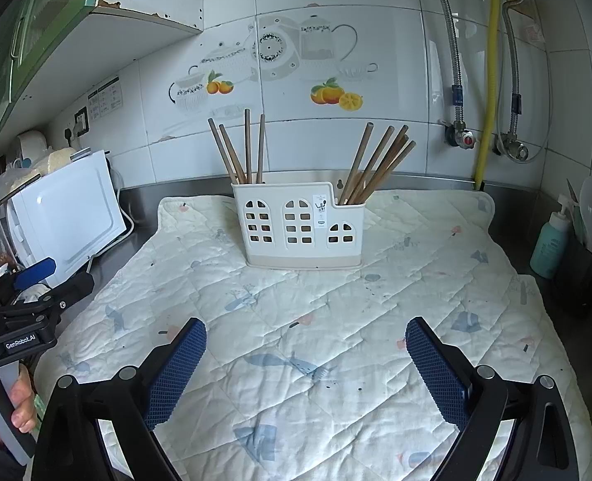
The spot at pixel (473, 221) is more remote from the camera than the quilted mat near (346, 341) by 17.4cm.
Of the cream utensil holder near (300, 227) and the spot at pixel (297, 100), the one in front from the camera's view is the cream utensil holder near (300, 227).
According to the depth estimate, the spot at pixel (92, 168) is 46.6cm from the camera.
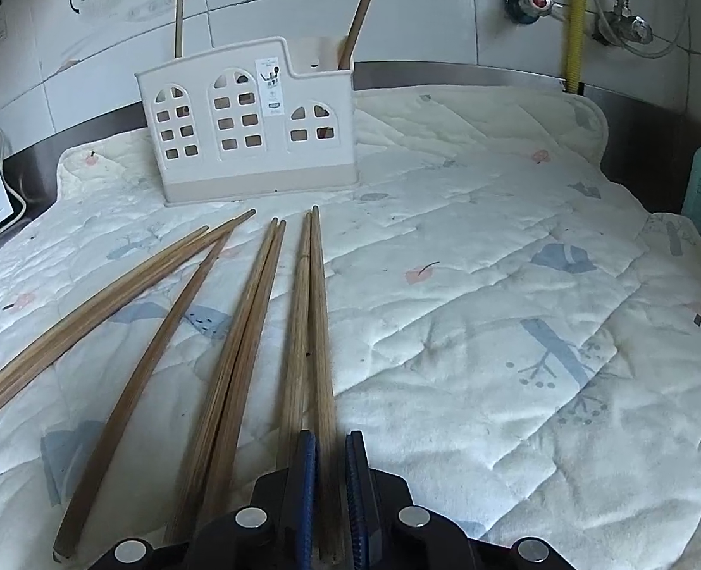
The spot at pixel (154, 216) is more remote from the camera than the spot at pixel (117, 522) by 24.0cm.
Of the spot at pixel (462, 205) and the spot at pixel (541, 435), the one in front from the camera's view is the spot at pixel (541, 435).
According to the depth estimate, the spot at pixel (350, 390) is 14.2cm from the camera.
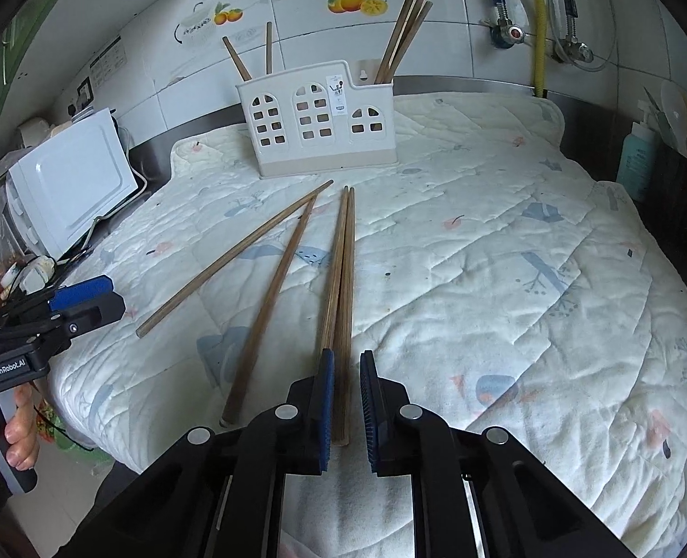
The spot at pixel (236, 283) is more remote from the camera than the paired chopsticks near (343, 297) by 3.1cm.
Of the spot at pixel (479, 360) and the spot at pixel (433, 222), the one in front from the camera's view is the spot at pixel (479, 360).
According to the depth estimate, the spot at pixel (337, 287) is 17.4cm from the camera.
